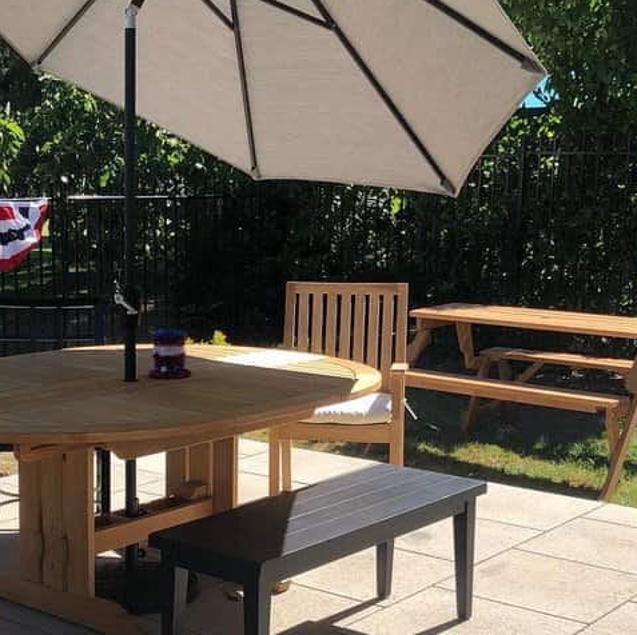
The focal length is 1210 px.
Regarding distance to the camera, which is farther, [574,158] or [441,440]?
[574,158]

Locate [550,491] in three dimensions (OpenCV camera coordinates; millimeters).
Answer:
(1154, 867, 6023)

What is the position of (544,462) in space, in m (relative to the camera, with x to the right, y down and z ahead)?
(1.22, 0.79, 6.59)

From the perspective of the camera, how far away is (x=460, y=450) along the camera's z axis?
6.84m

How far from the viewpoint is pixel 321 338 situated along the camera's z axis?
5.78m

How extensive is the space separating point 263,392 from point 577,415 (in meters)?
4.23

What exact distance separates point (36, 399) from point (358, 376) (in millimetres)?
1198

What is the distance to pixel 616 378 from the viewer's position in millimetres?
8752

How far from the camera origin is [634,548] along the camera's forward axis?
198 inches

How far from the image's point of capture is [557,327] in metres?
6.55

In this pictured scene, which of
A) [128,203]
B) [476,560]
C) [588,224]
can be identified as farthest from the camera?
[588,224]

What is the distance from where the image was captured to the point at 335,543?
3.43 meters

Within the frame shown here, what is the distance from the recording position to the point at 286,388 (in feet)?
13.2

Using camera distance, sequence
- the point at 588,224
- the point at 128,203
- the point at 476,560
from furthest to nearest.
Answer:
the point at 588,224 → the point at 476,560 → the point at 128,203

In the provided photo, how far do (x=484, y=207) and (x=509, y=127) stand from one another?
588 mm

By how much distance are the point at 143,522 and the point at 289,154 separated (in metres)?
1.74

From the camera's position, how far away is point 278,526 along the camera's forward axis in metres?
3.51

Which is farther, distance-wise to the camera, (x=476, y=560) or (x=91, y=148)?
(x=91, y=148)

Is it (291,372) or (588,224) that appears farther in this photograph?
(588,224)

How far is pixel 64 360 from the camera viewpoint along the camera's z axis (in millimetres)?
4540

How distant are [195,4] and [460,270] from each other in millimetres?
4647

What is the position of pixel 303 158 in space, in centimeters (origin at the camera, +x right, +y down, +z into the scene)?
(-6, -65, 504)

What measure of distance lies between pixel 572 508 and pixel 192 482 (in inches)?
80.9
